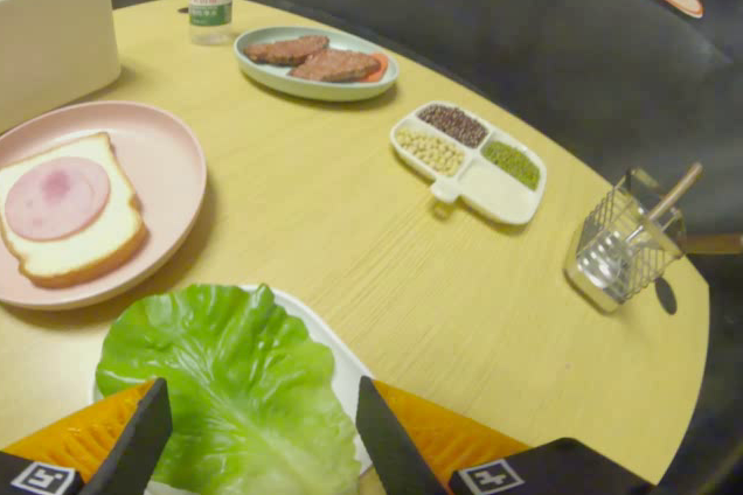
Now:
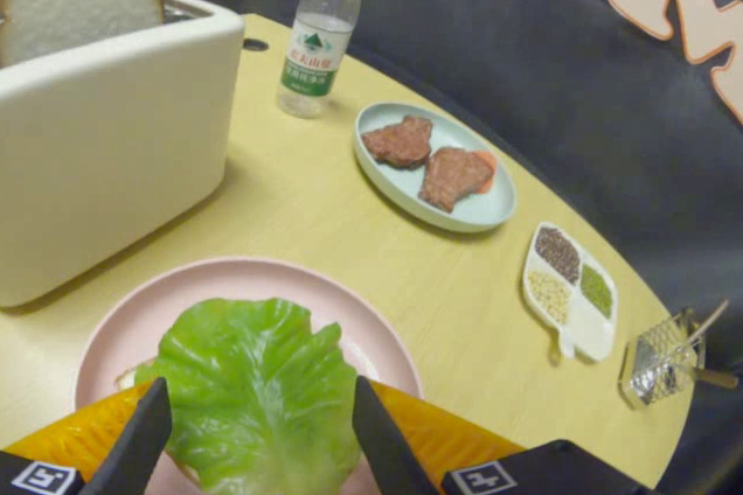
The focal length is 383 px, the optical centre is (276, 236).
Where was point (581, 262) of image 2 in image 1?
[489, 135]
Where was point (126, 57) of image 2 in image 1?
out of view
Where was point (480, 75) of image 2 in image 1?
[401, 7]
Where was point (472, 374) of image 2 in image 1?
[312, 206]
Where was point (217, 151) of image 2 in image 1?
[111, 59]
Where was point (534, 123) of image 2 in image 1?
[459, 41]
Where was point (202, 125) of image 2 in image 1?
[86, 33]
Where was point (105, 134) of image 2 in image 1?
[19, 37]
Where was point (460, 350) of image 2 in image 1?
[301, 185]
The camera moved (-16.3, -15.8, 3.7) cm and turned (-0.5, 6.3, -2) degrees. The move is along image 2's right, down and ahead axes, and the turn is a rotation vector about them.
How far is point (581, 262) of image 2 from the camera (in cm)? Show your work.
Same point in image 1: (489, 135)
Lens distortion: too large to triangulate
Estimated depth ≈ 34.6 cm
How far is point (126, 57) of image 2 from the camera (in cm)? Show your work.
Same point in image 1: out of view, so can't triangulate
Estimated depth ≈ 14.7 cm
